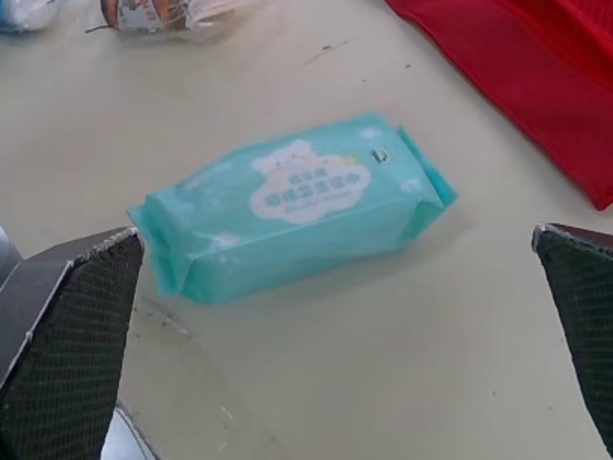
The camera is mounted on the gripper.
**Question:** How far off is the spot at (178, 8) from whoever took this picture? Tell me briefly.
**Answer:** Roughly 28.9cm.

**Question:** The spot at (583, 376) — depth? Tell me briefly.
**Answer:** Estimated at 9.1cm.

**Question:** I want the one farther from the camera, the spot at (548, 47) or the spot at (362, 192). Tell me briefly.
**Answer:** The spot at (548, 47) lies farther out.

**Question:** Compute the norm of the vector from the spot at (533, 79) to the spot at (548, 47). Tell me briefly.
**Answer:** Straight line: 2.3cm.

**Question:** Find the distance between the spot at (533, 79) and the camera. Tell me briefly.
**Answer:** The spot at (533, 79) sits about 25.1cm away.

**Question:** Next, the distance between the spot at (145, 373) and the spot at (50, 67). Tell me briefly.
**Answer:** About 17.1cm.

